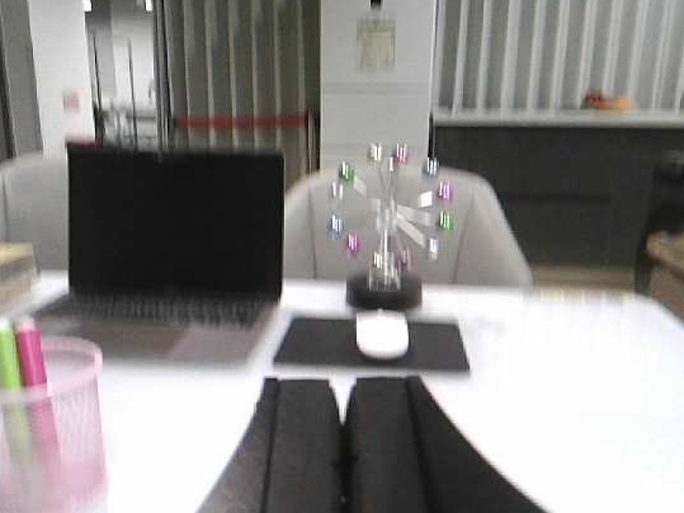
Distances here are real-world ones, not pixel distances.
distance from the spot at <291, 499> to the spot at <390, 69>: 3347 millimetres
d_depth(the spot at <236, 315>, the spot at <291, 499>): 693 millimetres
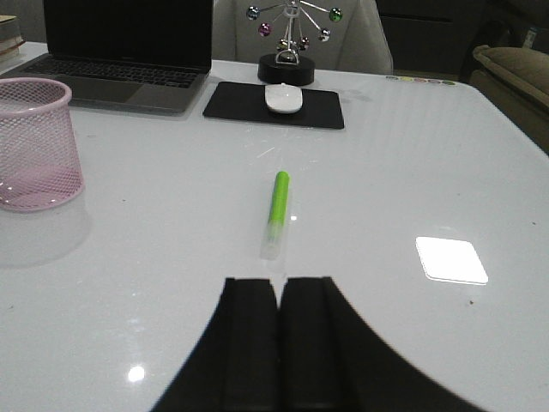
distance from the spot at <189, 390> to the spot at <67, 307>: 271 millimetres
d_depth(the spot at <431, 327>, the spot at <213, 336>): 225 millimetres
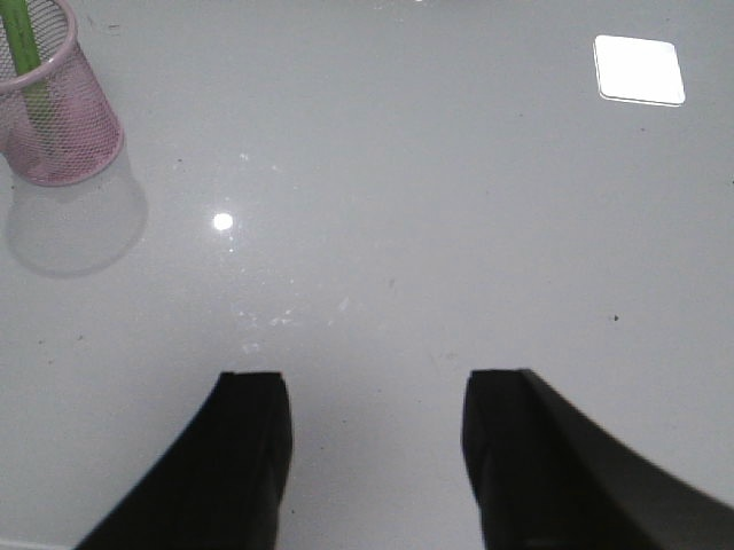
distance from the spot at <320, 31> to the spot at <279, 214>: 190 millimetres
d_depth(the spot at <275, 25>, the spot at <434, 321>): 123 millimetres
